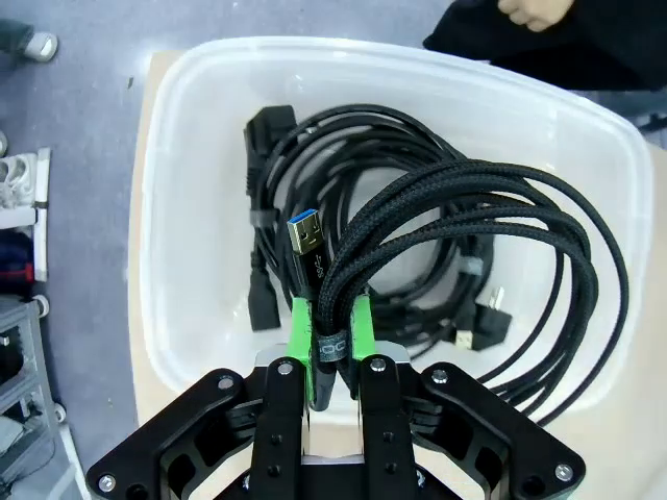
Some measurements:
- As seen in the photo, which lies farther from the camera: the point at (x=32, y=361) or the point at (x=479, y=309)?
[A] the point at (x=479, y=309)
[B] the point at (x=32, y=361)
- [B] the point at (x=32, y=361)
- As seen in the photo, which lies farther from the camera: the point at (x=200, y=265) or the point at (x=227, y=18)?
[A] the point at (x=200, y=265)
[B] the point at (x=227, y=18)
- [B] the point at (x=227, y=18)
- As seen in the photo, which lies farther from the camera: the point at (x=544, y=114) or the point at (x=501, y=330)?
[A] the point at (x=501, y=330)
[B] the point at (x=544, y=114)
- [A] the point at (x=501, y=330)
